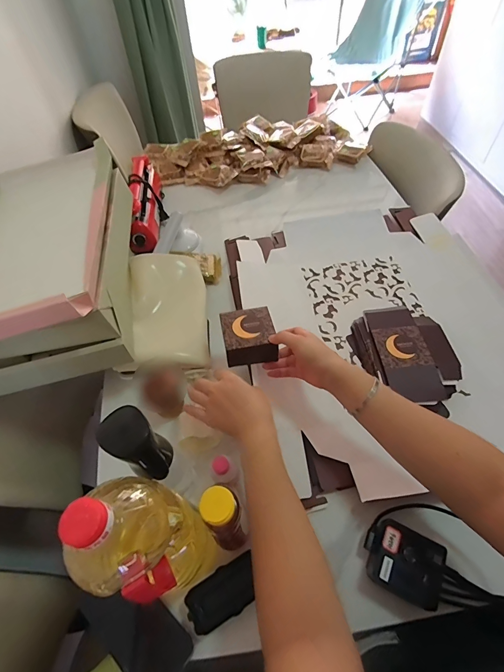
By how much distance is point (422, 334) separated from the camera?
0.585 meters

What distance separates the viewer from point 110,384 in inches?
24.64

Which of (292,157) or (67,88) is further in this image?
(67,88)

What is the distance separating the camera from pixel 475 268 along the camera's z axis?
683mm

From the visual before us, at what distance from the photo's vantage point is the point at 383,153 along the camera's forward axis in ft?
3.390

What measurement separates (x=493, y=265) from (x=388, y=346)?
1550 millimetres

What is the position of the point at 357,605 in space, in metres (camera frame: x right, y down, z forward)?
(0.136, 0.347, 0.428)

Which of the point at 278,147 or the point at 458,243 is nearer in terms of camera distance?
the point at 458,243

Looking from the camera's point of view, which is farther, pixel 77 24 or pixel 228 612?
pixel 77 24

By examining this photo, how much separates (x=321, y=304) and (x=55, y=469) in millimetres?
619

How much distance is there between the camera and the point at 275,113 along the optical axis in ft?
5.211

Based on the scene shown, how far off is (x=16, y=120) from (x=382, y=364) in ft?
3.524

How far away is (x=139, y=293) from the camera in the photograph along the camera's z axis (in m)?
0.646

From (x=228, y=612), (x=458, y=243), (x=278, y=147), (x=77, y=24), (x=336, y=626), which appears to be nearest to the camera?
(x=336, y=626)

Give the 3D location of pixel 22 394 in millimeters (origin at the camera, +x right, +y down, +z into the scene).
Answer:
(-435, 111, 629)

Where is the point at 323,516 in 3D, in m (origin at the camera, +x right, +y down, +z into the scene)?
(0.106, 0.266, 0.489)

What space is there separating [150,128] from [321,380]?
1.704m

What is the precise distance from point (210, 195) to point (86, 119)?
65.7 centimetres

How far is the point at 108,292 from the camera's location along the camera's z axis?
0.515 meters

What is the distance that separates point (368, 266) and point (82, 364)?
2.012 feet

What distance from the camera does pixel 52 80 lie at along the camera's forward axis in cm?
107.8

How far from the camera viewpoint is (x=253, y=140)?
1.018 m

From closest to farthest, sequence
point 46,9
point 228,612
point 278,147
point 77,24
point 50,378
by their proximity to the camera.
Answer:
point 228,612 → point 50,378 → point 278,147 → point 46,9 → point 77,24
